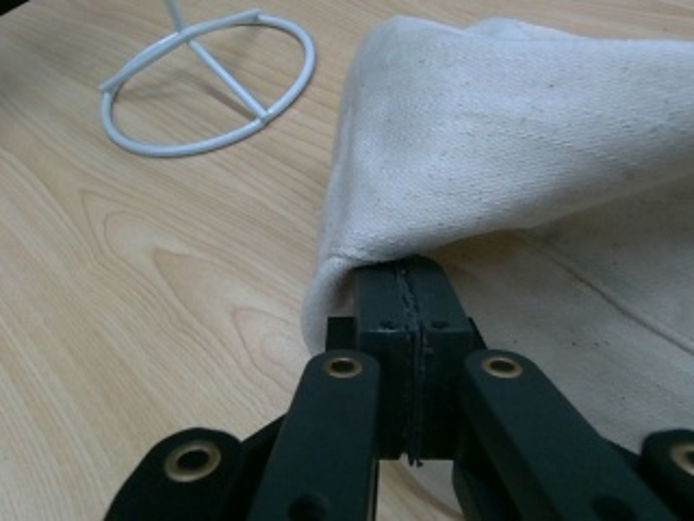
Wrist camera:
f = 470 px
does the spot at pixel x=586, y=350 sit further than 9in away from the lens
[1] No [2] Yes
1
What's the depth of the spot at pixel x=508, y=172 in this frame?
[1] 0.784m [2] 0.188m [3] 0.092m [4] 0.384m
3
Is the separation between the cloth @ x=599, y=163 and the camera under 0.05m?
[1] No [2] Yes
1
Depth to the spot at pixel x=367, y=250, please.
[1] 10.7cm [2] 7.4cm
1
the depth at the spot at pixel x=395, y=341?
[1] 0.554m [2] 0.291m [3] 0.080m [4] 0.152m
3
